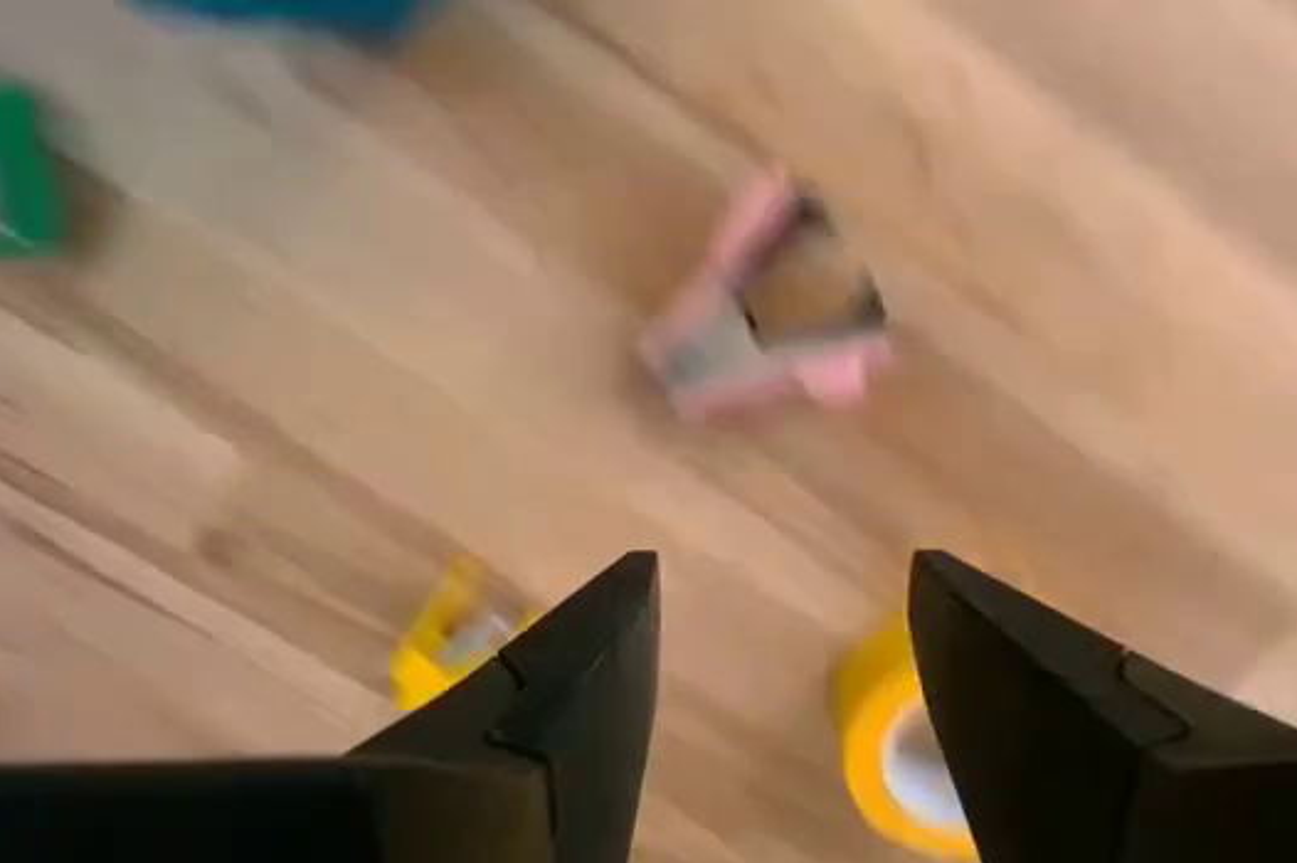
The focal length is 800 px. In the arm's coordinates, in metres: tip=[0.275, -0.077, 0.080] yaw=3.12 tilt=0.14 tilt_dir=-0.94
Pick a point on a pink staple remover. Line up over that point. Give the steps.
Pink staple remover: at (726, 353)
Spot straight below the gripper: (795, 426)
Error right in the image ≈ -0.017 m
Error up in the image ≈ 0.019 m
Image right, in the arm's axes = (cos(yaw), sin(yaw)) = (cos(3.12), sin(3.12)) = (-1.000, 0.022)
Image up, in the arm's axes = (-sin(yaw), cos(yaw)) = (-0.022, -1.000)
Move = error right × image right + error up × image up = -0.017 × (-1.000, 0.022) + 0.019 × (-0.022, -1.000) = (0.017, -0.019) m
New position = tip + move = (0.275, -0.077) + (0.017, -0.019) = (0.292, -0.096) m
Length of the move = √(0.017² + (-0.019)²) = 0.025 m
Lined up before the move (within 0.02 m)? 0.025 ≥ 0.02, so no
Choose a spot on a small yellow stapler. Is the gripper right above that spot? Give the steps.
Small yellow stapler: at (450, 647)
Spot straight below the gripper: (795, 426)
Error right in the image ≈ -0.094 m
Error up in the image ≈ -0.062 m
Image right, in the arm's axes = (cos(yaw), sin(yaw)) = (cos(3.12), sin(3.12)) = (-1.000, 0.022)
Image up, in the arm's axes = (-sin(yaw), cos(yaw)) = (-0.022, -1.000)
Move = error right × image right + error up × image up = -0.094 × (-1.000, 0.022) + (-0.062) × (-0.022, -1.000) = (0.095, 0.060) m
New position = tip + move = (0.275, -0.077) + (0.095, 0.060) = (0.370, -0.017) m
Length of the move = √(0.095² + 0.060²) = 0.112 m
Lined up (within 0.02 m)? 0.112 ≥ 0.02, so no
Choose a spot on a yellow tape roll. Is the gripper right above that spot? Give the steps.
Yellow tape roll: at (901, 738)
Spot straight below the gripper: (795, 426)
Error right in the image ≈ 0.030 m
Error up in the image ≈ -0.086 m
Image right, in the arm's axes = (cos(yaw), sin(yaw)) = (cos(3.12), sin(3.12)) = (-1.000, 0.022)
Image up, in the arm's axes = (-sin(yaw), cos(yaw)) = (-0.022, -1.000)
Move = error right × image right + error up × image up = 0.030 × (-1.000, 0.022) + (-0.086) × (-0.022, -1.000) = (-0.028, 0.087) m
New position = tip + move = (0.275, -0.077) + (-0.028, 0.087) = (0.247, 0.010) m
Length of the move = √((-0.028)² + 0.087²) = 0.091 m
Lined up (within 0.02 m)? 0.091 ≥ 0.02, so no
